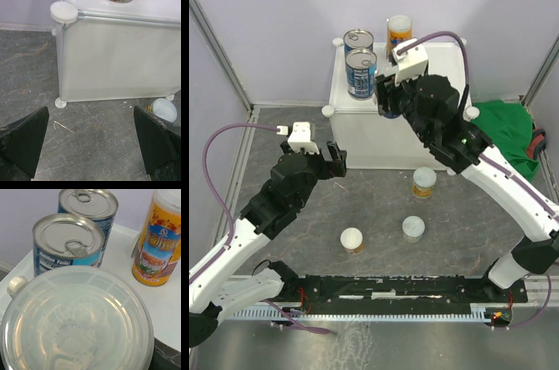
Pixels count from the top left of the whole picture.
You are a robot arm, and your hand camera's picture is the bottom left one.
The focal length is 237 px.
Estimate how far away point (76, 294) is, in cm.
10.7
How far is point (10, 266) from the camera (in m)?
0.802
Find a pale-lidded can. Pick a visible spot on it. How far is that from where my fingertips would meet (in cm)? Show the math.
Where the fingertips would meet: pixel (76, 331), depth: about 14.9 cm
Pale-lidded can: pixel (76, 337), depth: about 10.1 cm
Ahead = object depth - fingertip depth = 10.1 - 14.9 = -4.8 cm
Right of the fingertips: about 0.1 cm
Down from the fingertips: about -0.3 cm
Straight-line distance = sqrt(ahead^2 + right^2 + down^2) = sqrt((-4.8)^2 + 0.1^2 + (-0.3)^2) = 4.8 cm
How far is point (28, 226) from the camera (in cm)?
64.6
